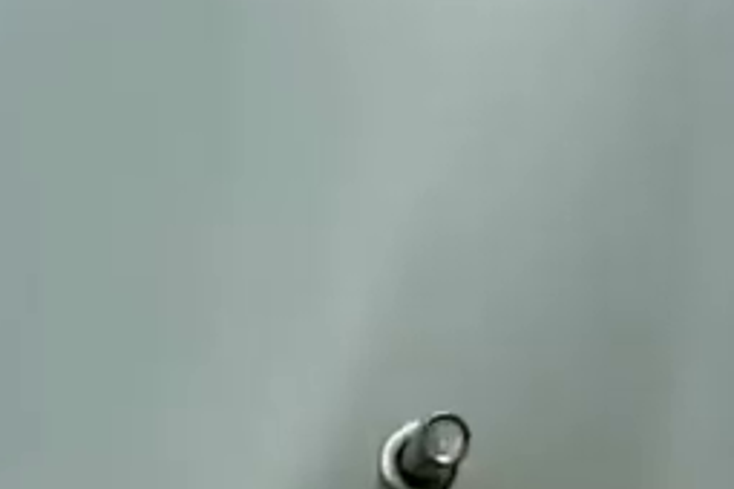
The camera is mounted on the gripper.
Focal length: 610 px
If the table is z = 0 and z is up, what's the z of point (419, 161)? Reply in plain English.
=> Point (419, 161) is 0.000 metres above the table.
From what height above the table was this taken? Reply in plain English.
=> The lens's height over the table is 0.164 metres.
